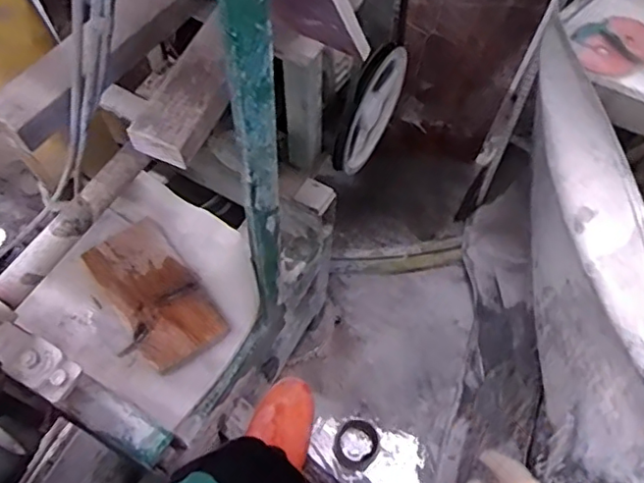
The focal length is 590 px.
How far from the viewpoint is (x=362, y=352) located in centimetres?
124.5

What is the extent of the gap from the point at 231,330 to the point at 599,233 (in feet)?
1.658

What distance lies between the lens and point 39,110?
628 millimetres

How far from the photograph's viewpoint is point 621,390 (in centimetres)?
74.6

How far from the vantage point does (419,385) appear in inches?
48.11

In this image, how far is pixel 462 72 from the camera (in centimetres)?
123.8

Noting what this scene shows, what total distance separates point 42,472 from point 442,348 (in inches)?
34.22

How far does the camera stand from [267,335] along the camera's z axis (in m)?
0.904

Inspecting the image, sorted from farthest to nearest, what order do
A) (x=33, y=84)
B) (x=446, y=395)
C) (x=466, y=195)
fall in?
(x=466, y=195), (x=446, y=395), (x=33, y=84)

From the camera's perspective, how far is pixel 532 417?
3.331 feet

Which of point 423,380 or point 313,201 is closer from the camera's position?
point 313,201

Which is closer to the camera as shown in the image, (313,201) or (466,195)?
(313,201)

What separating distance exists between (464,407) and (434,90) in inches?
26.82

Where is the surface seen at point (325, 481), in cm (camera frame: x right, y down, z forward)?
(0.5, 35.3, 86.6)

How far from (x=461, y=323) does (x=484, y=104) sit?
487mm

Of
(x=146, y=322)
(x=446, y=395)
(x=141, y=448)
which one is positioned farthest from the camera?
(x=446, y=395)

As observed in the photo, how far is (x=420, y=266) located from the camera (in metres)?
1.352

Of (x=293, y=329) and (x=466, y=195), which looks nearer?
(x=293, y=329)

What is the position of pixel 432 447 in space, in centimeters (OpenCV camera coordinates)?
(22.1, 41.1, 117.7)

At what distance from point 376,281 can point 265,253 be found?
0.656 m

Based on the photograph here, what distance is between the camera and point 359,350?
1.249 m

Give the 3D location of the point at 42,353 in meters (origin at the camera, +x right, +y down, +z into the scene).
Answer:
(-0.311, 0.125, 0.655)

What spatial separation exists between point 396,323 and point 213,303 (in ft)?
1.795
